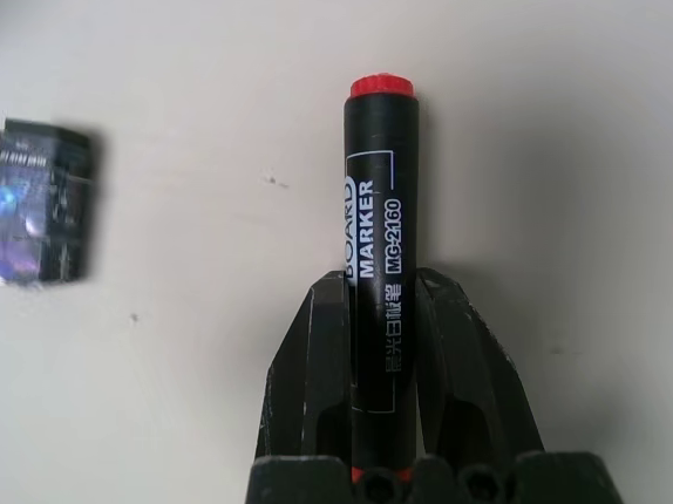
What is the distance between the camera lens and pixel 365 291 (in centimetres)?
11.6

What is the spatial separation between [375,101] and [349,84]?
20 millimetres

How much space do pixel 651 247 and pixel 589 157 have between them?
0.100ft

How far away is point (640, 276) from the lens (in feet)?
0.415

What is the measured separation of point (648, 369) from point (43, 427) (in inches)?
6.73

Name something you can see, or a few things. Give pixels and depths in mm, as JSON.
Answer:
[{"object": "block", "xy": [40, 202], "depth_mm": 120}, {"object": "red marker", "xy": [380, 202], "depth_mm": 114}]

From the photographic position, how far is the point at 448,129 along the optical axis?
12.8 centimetres

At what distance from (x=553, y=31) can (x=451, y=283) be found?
0.253 ft

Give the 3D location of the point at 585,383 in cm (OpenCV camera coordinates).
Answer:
(7.0, 3.7, 12.8)

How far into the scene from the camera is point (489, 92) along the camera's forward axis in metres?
0.127

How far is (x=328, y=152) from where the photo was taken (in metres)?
0.130

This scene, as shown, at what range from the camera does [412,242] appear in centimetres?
11.7

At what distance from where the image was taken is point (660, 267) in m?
0.126

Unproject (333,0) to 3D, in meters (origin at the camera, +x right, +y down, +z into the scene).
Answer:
(-0.001, -0.069, 0.128)

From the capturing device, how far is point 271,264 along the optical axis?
129mm
